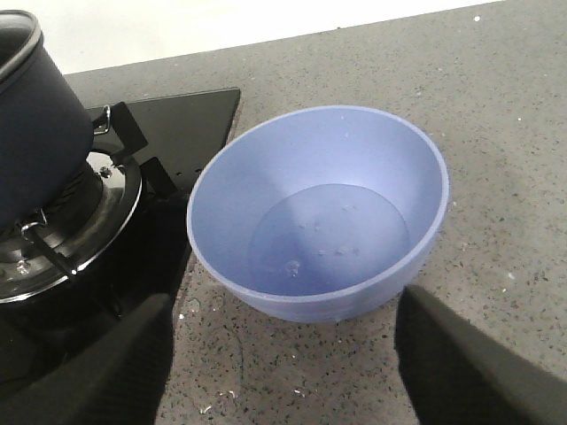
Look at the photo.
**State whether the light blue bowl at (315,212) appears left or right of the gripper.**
Right

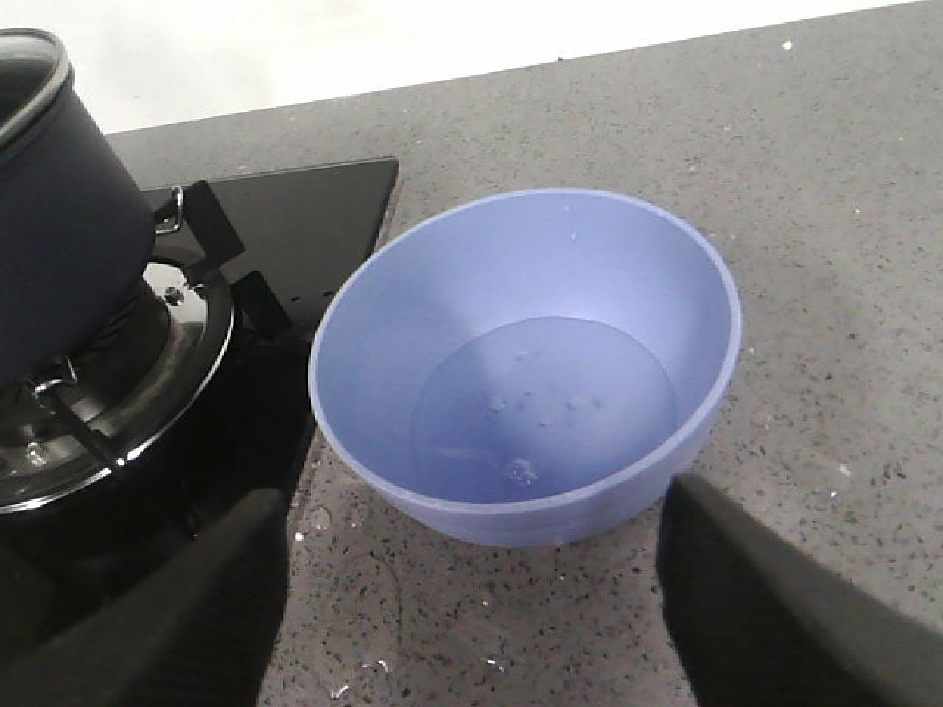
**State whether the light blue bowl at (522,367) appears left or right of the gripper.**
Right

